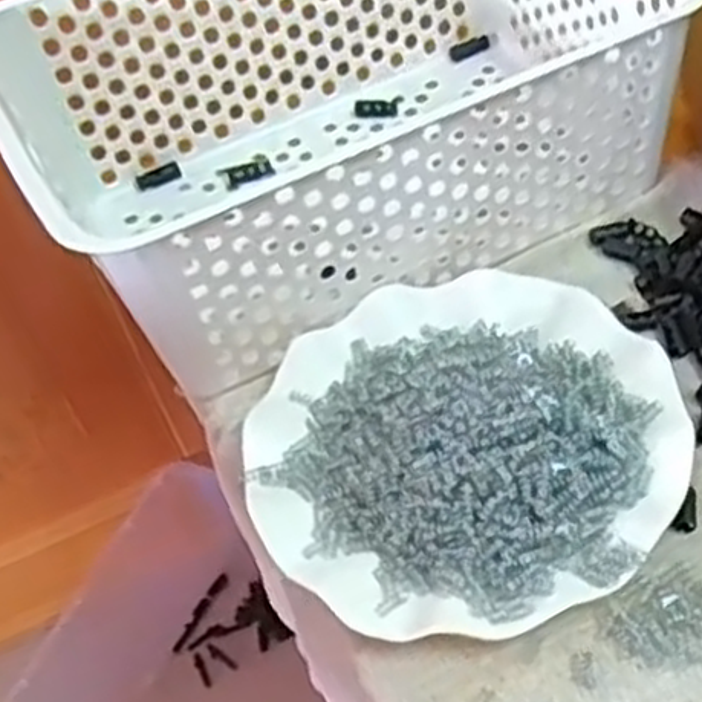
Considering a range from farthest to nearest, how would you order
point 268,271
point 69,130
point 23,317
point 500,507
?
point 23,317 → point 69,130 → point 268,271 → point 500,507

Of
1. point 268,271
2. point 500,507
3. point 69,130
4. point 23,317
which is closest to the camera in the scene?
point 500,507

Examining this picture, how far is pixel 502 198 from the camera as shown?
509 millimetres

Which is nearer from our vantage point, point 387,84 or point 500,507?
point 500,507

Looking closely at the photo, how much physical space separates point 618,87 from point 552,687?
0.272 metres

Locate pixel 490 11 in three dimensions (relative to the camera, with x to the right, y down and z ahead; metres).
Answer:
(0.083, -0.198, 0.652)

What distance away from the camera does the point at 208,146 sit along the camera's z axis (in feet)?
2.082

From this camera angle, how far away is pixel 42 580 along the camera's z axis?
1.072 metres

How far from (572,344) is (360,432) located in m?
0.106

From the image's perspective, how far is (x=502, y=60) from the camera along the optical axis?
0.658 m

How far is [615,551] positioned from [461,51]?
1.222 feet

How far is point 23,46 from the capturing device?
0.564 metres

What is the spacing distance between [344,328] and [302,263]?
4.3cm

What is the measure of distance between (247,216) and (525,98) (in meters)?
0.130

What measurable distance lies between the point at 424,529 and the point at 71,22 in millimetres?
321

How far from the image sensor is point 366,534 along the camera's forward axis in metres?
0.432

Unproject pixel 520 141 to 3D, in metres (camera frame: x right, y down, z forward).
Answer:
(0.076, -0.093, 0.486)

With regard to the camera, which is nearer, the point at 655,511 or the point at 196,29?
the point at 655,511

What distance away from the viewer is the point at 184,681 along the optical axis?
37.64 inches

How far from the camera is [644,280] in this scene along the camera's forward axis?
0.519 m

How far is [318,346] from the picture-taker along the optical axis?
1.651 feet

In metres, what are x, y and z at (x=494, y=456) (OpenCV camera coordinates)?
(0.056, 0.041, 0.417)

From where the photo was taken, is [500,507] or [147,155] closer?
[500,507]
